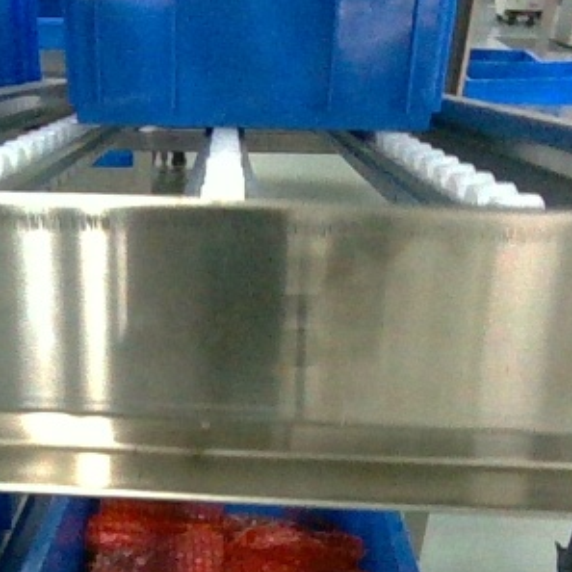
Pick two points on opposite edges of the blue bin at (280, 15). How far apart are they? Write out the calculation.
Physical size ≈ 32.3 cm
Edges: (66, 15), (453, 15)
Apparent size = 453 - 66 = 387 px
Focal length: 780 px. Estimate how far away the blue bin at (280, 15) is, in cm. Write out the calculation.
Depth = focal length · physical size / apparent size = 780 · 32.3 / 387 = 65.1 cm
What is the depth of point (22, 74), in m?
0.975
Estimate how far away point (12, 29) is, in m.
0.915
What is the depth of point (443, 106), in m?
0.683
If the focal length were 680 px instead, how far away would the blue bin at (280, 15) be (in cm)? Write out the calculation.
Depth = focal length · physical size / apparent size = 680 · 32.3 / 387 = 56.8 cm
